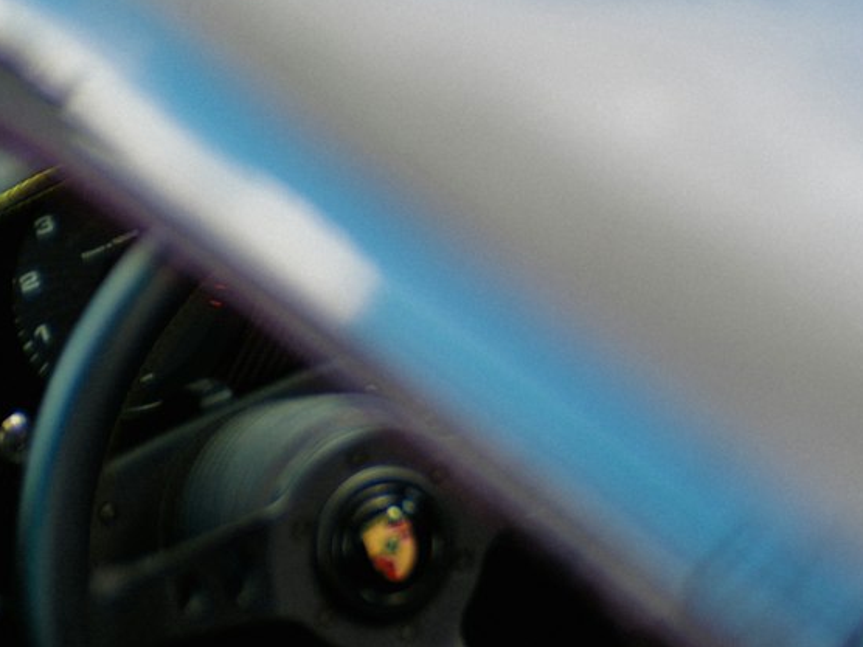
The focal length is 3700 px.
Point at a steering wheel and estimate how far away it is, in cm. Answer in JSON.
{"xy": [363, 602], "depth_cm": 171.3}
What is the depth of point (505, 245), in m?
1.170
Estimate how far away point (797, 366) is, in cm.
112.9
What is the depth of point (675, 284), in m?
1.151
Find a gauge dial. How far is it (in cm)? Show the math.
Location: (58, 276)
Edge pixels: (30, 357), (81, 208)
Apparent size = sqrt((81 - 30)^2 + (357 - 208)^2) = 157 px
Physical size: about 7.2 cm
Depth = focal length * physical size / apparent size = 3700 * 7.2 / 157 = 169.7 cm
